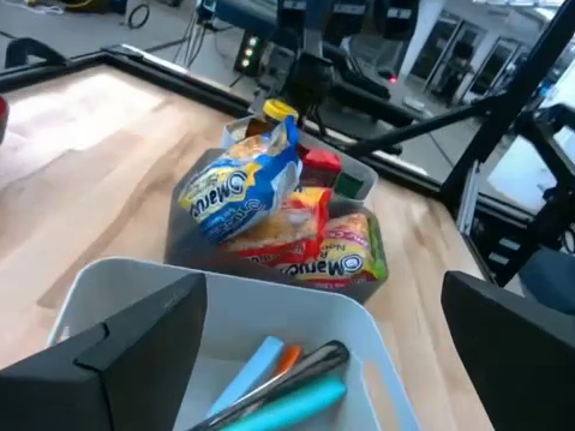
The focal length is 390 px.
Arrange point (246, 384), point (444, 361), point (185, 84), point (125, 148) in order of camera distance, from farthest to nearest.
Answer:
1. point (185, 84)
2. point (125, 148)
3. point (444, 361)
4. point (246, 384)

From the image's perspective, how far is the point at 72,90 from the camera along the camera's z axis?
58.3 centimetres

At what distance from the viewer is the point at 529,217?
34.86 inches

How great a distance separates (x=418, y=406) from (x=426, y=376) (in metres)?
0.042

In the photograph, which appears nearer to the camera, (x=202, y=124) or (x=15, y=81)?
(x=15, y=81)

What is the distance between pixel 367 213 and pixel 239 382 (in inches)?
9.26

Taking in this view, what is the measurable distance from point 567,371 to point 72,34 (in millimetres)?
4152

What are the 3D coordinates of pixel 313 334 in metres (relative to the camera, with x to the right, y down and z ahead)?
(0.021, 0.093, 0.301)

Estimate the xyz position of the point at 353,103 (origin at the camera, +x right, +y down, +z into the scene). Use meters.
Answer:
(0.201, -0.340, 1.186)

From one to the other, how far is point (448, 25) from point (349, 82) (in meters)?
4.215

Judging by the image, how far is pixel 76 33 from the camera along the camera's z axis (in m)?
3.450

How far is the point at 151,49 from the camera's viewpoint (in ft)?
12.706

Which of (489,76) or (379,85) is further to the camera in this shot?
(489,76)

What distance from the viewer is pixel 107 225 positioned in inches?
14.80

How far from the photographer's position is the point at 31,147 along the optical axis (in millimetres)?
431

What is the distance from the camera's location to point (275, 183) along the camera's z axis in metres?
0.297

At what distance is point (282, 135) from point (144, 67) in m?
0.520

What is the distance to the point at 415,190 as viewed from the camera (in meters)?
0.803

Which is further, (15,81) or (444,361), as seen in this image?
(15,81)

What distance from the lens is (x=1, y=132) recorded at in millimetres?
344

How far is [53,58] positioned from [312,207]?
49.5 centimetres

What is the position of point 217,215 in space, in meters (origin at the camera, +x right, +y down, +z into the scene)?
(-0.054, 0.000, 0.304)

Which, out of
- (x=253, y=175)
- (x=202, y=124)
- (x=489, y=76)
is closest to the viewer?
(x=253, y=175)
